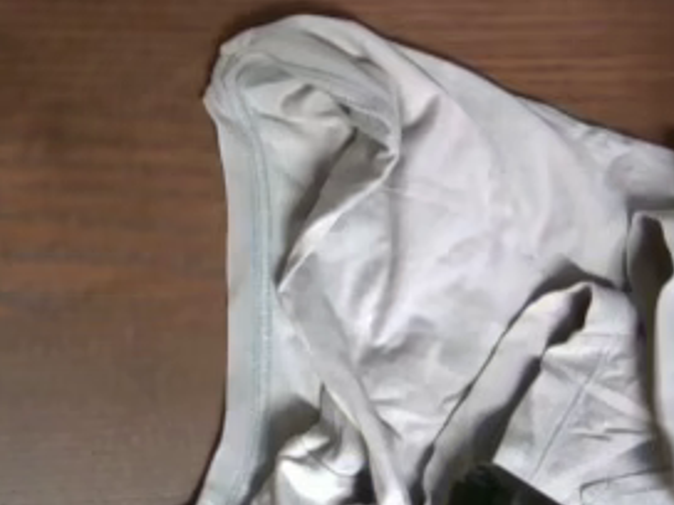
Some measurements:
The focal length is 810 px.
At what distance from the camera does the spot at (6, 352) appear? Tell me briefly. The depth is 0.302 m.
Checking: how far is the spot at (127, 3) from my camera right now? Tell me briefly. Approximately 0.328 m.
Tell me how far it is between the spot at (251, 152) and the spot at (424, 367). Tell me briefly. Estimated: 0.116 m.
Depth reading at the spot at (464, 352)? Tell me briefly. 0.361 m or so.
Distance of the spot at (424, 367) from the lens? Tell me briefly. 0.354 m.
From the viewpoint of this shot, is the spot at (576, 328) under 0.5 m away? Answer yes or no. yes
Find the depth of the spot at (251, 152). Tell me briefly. I'd estimate 0.341 m.
